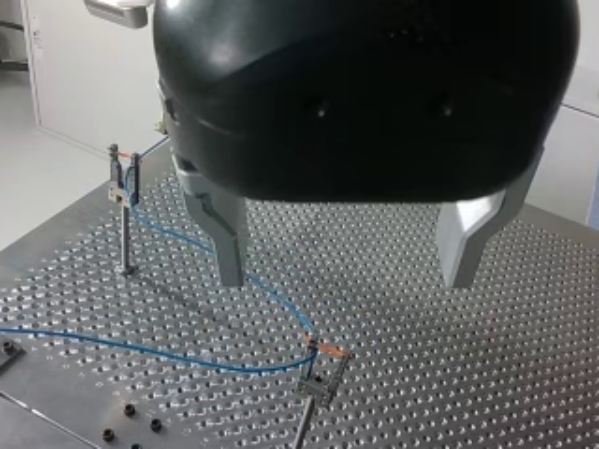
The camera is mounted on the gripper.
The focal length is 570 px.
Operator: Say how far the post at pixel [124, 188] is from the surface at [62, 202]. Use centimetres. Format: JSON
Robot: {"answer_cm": 136.8}
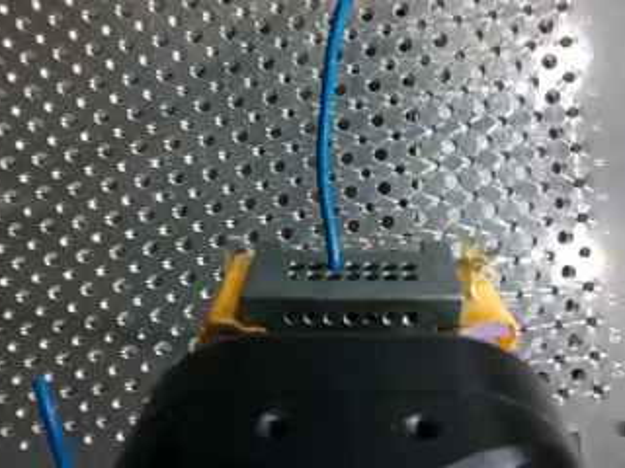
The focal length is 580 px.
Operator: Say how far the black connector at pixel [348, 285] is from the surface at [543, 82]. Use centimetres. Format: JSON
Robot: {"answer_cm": 26.5}
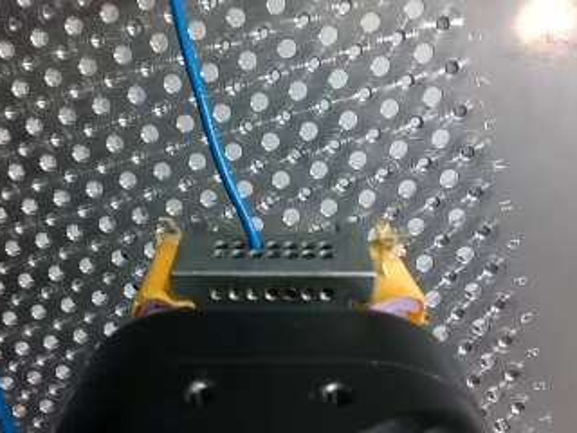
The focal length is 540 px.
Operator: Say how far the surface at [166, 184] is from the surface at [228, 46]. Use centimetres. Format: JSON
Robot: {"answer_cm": 7.8}
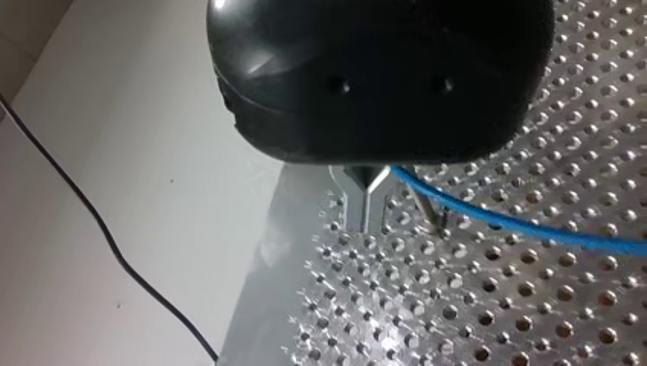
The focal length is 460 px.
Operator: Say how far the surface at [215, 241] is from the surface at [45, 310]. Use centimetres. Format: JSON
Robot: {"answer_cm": 59.2}
